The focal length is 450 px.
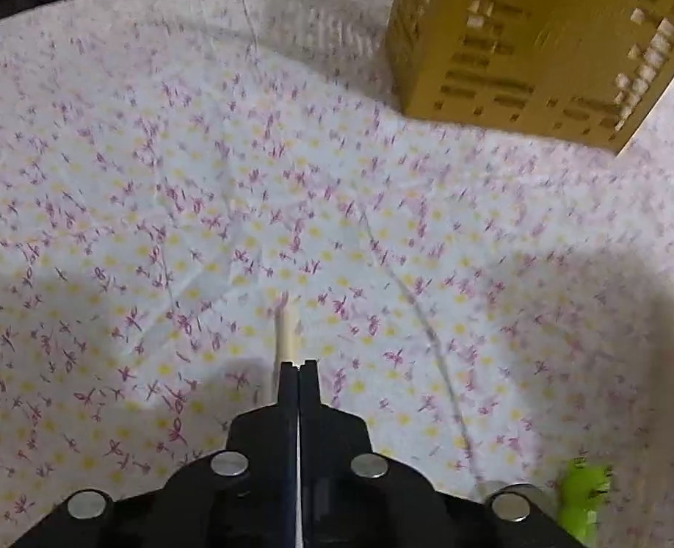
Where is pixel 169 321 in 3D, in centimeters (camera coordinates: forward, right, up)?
(15.7, -6.1, -1.8)

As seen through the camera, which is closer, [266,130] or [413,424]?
[413,424]

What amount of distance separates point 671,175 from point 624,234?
3.68 inches

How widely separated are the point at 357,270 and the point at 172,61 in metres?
0.158

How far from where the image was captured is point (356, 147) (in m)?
0.209

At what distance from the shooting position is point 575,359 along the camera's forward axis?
0.176 m

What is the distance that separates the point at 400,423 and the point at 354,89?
0.552ft

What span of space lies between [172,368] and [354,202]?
0.333 ft

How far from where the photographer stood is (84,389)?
0.461 feet

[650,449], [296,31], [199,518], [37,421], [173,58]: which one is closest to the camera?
[199,518]

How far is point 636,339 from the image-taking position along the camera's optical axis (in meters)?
0.185

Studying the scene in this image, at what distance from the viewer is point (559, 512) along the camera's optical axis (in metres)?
0.144

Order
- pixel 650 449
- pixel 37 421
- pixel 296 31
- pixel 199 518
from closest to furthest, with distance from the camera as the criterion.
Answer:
pixel 199 518
pixel 37 421
pixel 650 449
pixel 296 31

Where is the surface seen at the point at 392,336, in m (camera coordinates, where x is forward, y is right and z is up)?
(0.168, 0.021, -0.023)

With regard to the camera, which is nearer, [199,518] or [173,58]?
[199,518]

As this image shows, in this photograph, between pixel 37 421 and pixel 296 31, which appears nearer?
pixel 37 421

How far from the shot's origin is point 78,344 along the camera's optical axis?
0.147 meters

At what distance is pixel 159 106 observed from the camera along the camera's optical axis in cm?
20.4

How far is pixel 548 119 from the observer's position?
0.733 feet

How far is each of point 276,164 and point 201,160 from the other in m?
0.034

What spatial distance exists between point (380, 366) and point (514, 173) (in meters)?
0.126

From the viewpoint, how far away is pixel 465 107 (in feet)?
0.717

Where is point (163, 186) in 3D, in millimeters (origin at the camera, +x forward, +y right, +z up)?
(183, -74, 38)
